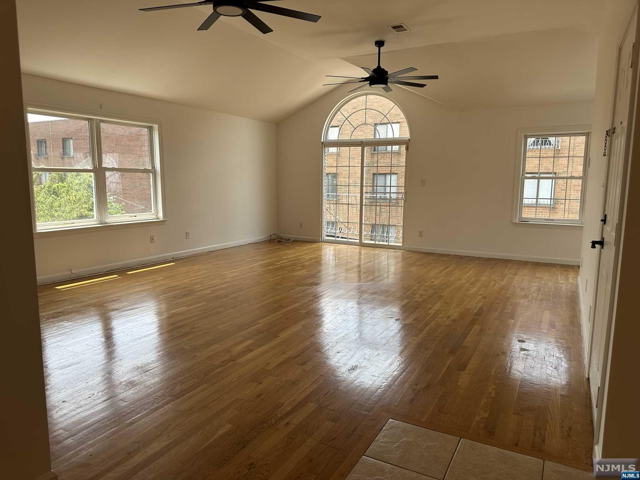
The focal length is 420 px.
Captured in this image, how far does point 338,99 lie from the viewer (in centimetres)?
849

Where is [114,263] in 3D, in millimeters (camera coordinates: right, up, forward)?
(-3026, -351, 6184)

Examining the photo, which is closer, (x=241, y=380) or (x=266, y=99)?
(x=241, y=380)

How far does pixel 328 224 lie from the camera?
907cm

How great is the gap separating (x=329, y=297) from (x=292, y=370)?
1.93m

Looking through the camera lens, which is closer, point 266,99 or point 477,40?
point 477,40

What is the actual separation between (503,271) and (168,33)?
563cm

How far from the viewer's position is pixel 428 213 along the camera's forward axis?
25.8 feet

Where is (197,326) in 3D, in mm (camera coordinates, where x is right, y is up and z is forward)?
(-1129, -794, 3881)

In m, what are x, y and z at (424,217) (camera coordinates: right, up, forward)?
(1.97, 0.42, 7.93)

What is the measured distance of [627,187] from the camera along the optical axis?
179cm

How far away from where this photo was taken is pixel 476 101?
6.94 meters

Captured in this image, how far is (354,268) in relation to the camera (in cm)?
650

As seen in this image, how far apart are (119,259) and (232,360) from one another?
392 cm

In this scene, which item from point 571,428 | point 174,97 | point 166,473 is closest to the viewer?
point 166,473

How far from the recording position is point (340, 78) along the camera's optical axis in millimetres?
8164

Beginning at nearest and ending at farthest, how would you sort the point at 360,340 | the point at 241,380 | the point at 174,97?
1. the point at 241,380
2. the point at 360,340
3. the point at 174,97

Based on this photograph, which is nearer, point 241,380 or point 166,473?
point 166,473

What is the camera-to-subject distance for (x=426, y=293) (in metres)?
5.07

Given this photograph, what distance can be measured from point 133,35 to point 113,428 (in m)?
4.39

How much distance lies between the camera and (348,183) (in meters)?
8.65

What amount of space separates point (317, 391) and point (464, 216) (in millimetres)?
5710

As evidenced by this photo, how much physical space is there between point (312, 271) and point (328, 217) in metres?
2.96
